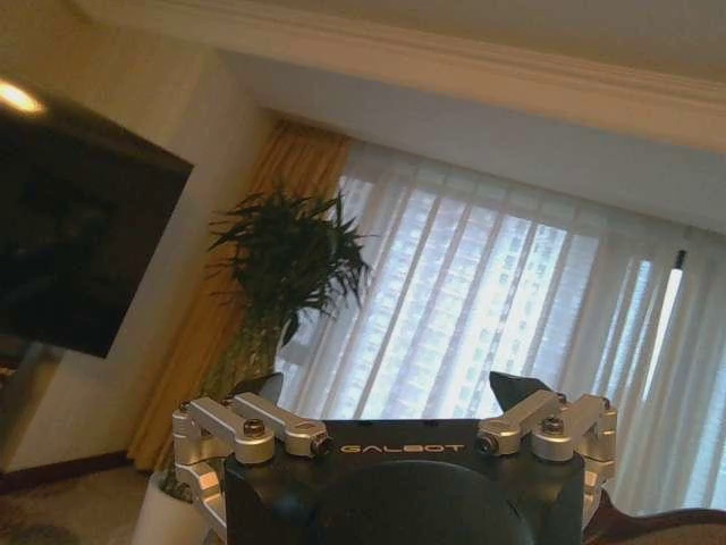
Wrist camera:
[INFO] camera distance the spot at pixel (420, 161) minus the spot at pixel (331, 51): 0.77 m
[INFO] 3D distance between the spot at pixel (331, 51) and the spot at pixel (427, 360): 1.64 m
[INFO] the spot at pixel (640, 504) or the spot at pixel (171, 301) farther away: the spot at pixel (171, 301)
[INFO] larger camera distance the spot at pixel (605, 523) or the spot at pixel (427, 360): the spot at pixel (427, 360)
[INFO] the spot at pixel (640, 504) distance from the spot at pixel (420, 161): 2.17 m
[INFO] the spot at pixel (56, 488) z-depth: 2.12 m
